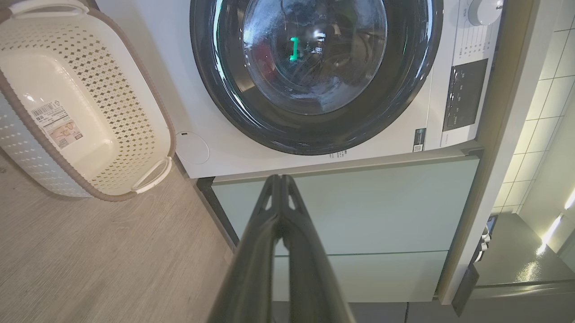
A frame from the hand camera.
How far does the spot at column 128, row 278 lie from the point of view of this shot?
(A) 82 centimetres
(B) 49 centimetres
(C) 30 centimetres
B
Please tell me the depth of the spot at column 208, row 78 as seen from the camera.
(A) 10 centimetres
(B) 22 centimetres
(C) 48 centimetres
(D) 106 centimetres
C
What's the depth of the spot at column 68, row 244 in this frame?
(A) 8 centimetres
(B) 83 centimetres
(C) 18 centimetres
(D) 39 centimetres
D
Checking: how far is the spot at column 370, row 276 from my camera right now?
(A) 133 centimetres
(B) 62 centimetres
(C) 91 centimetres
C
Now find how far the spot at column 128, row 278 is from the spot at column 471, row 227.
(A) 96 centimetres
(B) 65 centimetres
A
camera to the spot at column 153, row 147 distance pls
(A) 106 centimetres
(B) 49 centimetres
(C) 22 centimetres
B
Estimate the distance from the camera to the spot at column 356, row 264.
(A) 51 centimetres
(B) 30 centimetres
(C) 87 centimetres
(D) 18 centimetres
C
